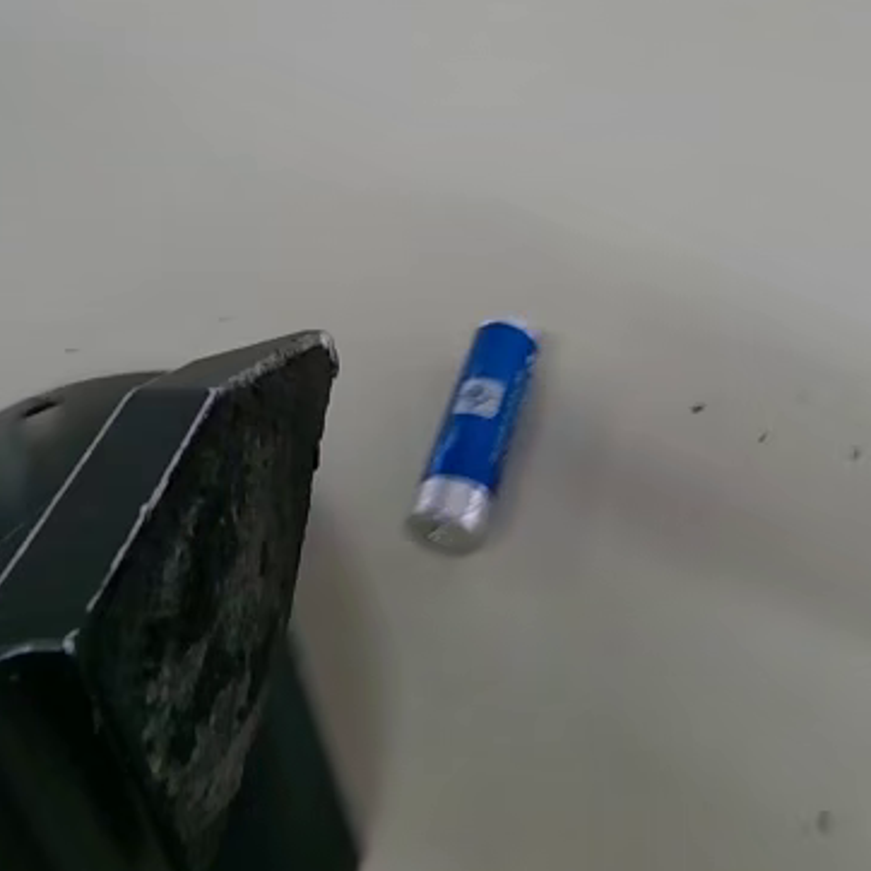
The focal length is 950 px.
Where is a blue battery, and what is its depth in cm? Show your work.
Location: (455, 501)
Edge pixels: (443, 423), (507, 445)
Size in the image = √((507 - 443)² + (445 - 423)²) = 68 px
Actual size ≈ 1.2 cm
Depth = focal length × actual size / size in the image = 950 × 1.2 / 68 = 16.8 cm
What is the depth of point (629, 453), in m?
0.180
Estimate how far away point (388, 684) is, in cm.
14.3
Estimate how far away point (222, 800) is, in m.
0.069
